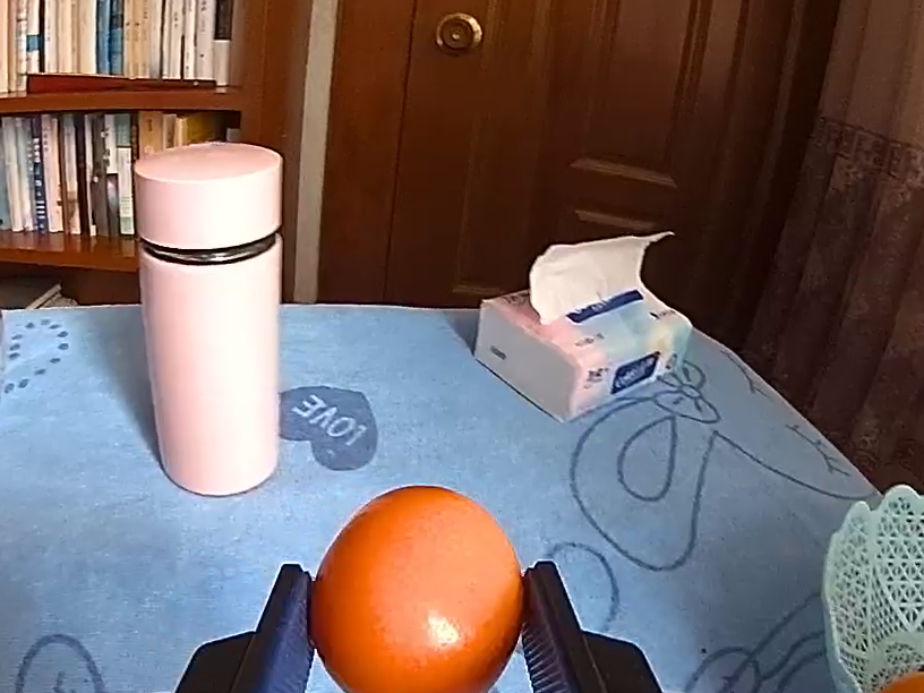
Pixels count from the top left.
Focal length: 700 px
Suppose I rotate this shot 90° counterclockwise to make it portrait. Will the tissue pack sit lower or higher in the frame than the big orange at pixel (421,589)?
Higher
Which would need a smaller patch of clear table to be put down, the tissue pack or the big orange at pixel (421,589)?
The big orange
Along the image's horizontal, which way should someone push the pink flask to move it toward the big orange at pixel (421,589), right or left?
Right
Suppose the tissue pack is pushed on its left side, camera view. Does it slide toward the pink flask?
No
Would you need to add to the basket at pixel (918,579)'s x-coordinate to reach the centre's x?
No
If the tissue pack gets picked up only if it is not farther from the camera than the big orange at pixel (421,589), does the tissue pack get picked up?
No
